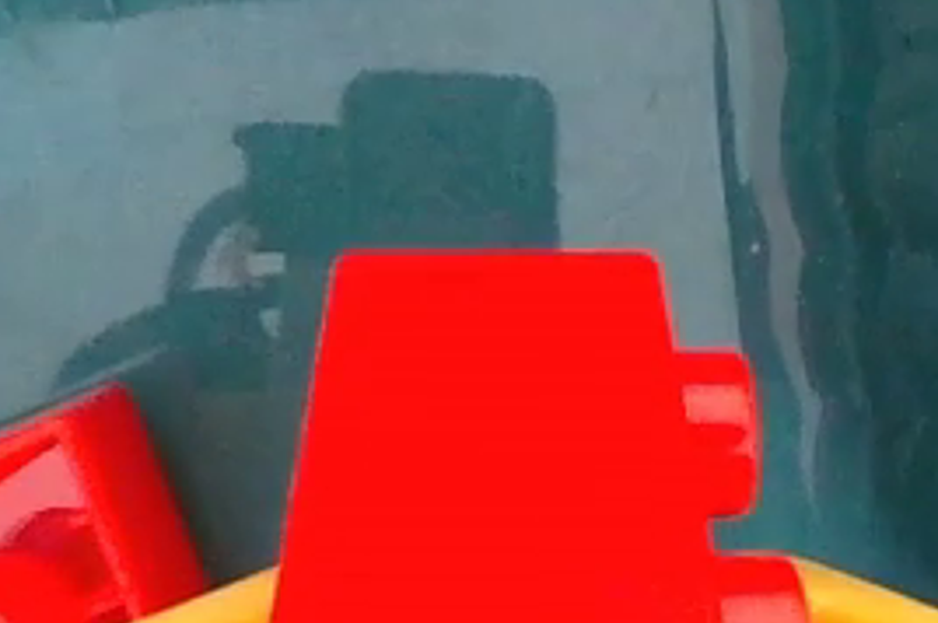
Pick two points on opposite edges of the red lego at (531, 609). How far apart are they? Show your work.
True span ~ 2.6 cm
Edge pixels: (274, 609), (803, 609)
Span in pixels = 803 - 274 = 529 px
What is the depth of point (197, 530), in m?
0.122
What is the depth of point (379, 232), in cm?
12.6
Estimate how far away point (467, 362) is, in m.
0.079
